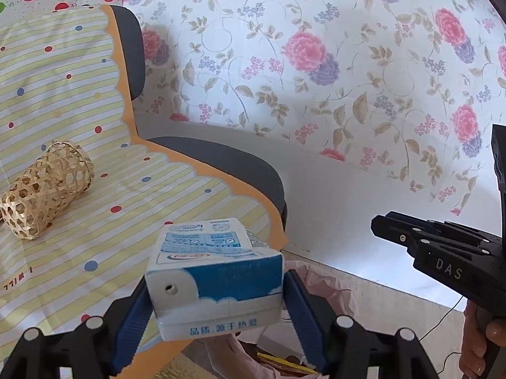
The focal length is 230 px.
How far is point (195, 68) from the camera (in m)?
0.582
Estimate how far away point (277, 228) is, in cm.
29.6
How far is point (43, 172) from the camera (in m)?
0.219
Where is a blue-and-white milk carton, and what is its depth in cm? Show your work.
Position in the image: (210, 284)
Opposite edges: (147, 285), (282, 271)
Apparent size = √((282 − 147)² + (285 − 271)²) = 136 px
Real size ≈ 6.0 cm
Depth = focal length × real size / apparent size = 230 × 6.0 / 136 = 10.1 cm
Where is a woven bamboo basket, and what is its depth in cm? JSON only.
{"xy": [61, 174], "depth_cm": 24.0}
